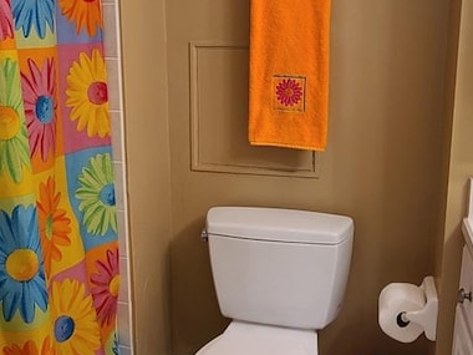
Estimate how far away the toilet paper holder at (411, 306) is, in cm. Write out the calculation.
Endpoints: (408, 283), (408, 344)
Physical span: about 18.3 cm
Span in pixels = 344 - 283 = 61 px
Focal length: about 540 px
Depth = focal length * physical span / span in pixels = 540 * 18.3 / 61 = 162.0 cm
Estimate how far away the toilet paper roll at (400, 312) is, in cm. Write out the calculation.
Endpoints: (401, 282), (401, 343)
Physical span: about 18.4 cm
Span in pixels = 343 - 282 = 61 px
Depth = focal length * physical span / span in pixels = 540 * 18.4 / 61 = 162.9 cm
